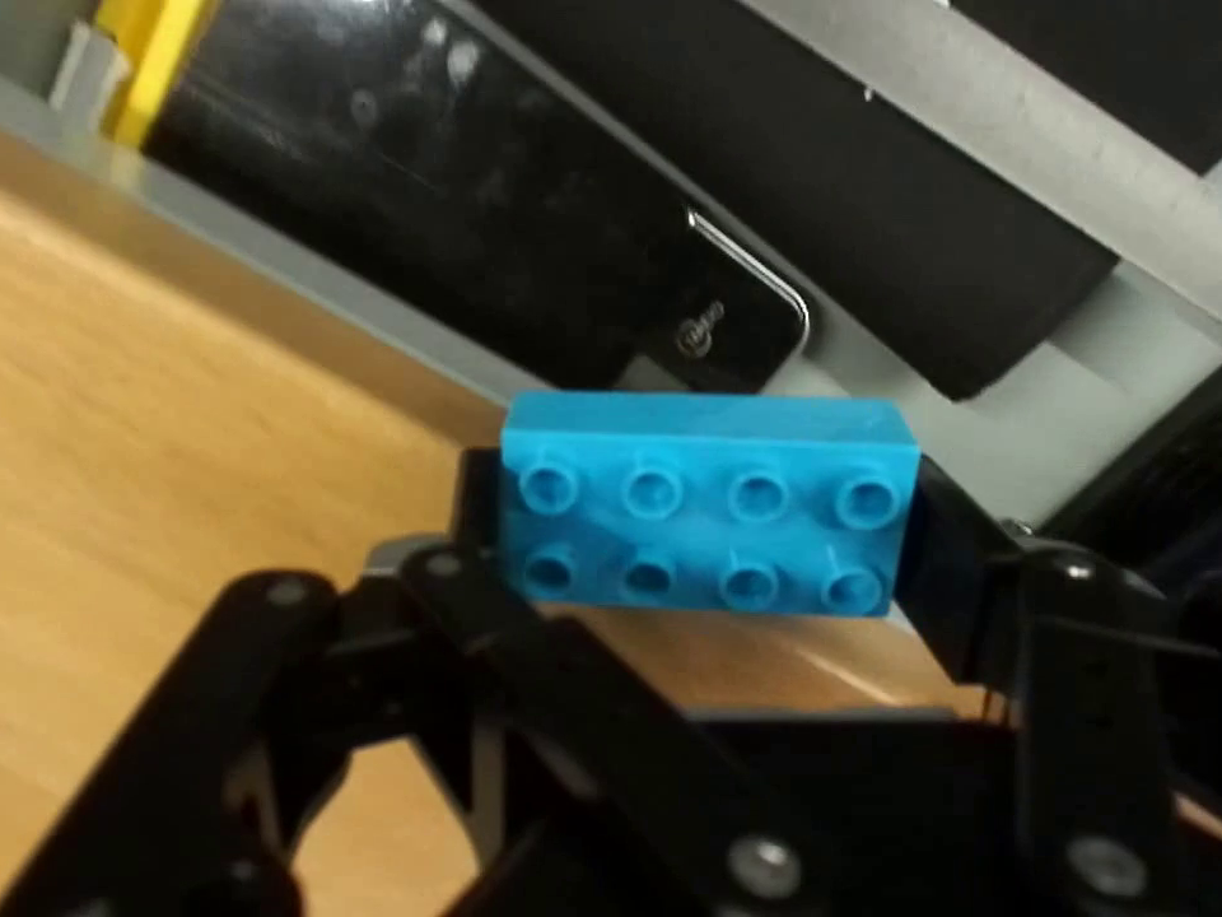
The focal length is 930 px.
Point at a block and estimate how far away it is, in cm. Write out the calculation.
Location: (710, 543)
Endpoints: (704, 610), (712, 395)
Size in the image = √((712 − 704)² + (610 − 395)²) = 215 px
Real size ≈ 3.6 cm
Depth = focal length × real size / size in the image = 930 × 3.6 / 215 = 15.6 cm
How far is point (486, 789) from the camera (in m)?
0.10
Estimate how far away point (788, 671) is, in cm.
18.9
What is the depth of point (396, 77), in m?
0.31
